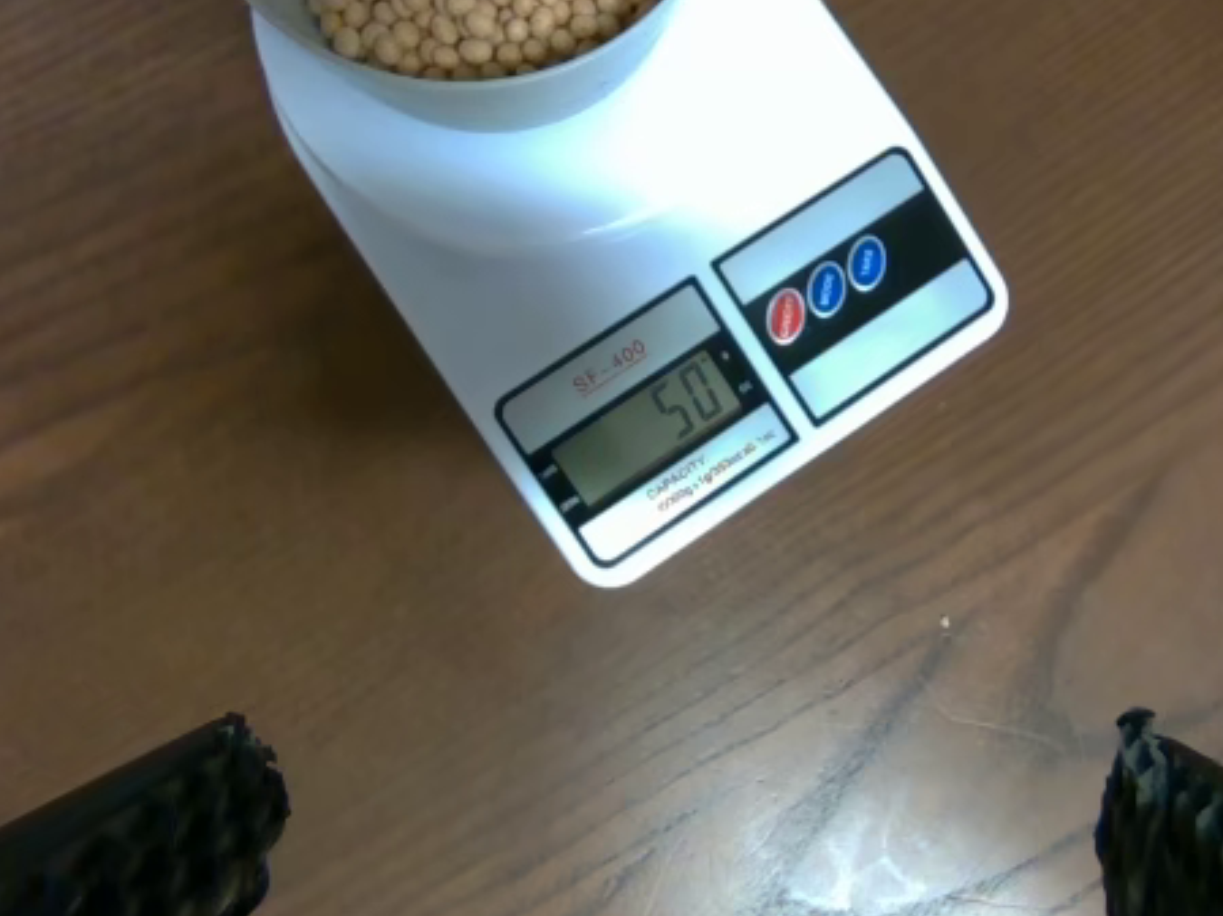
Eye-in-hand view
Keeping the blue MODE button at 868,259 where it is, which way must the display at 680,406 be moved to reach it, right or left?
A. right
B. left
A.
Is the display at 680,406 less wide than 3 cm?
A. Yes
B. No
A.
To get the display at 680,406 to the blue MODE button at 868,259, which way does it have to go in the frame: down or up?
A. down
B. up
B.
